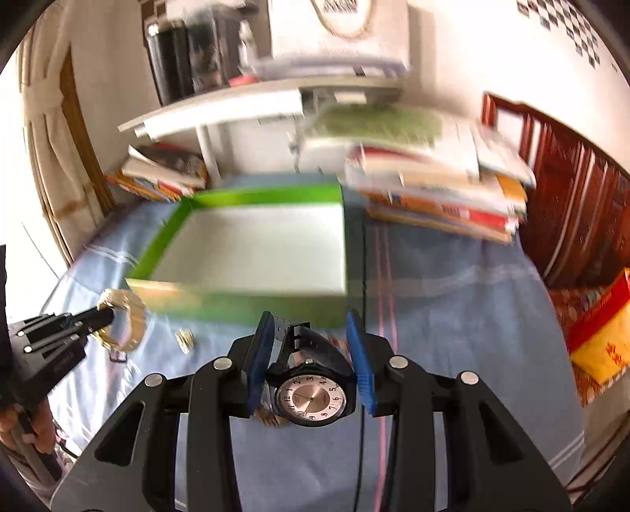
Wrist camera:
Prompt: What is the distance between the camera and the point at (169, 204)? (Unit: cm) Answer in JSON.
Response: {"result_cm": 51.3}

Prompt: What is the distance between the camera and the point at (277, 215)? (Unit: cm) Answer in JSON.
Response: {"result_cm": 40.6}

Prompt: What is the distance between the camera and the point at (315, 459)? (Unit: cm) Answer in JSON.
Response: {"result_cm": 16.8}

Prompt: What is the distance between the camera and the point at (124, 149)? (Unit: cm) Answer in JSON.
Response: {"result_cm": 52.5}

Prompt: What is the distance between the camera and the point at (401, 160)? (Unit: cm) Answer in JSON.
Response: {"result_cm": 29.5}

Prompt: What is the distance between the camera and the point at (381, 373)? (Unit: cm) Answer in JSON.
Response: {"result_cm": 7.1}

